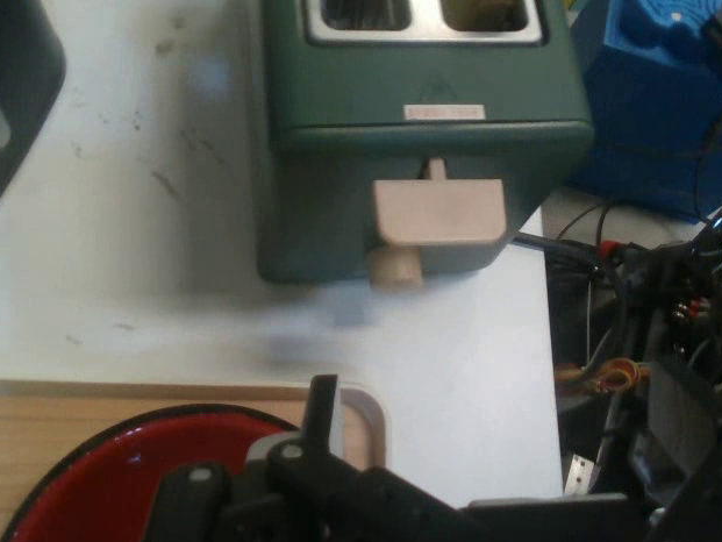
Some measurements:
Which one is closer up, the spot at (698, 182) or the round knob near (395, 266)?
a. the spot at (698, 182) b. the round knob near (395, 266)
b

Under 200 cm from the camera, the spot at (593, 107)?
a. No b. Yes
b

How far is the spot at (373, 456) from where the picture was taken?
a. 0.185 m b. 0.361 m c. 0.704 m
b

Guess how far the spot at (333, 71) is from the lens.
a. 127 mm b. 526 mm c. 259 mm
c

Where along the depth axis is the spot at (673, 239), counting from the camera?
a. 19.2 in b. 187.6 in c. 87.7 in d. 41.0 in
d

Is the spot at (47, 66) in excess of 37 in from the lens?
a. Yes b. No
b

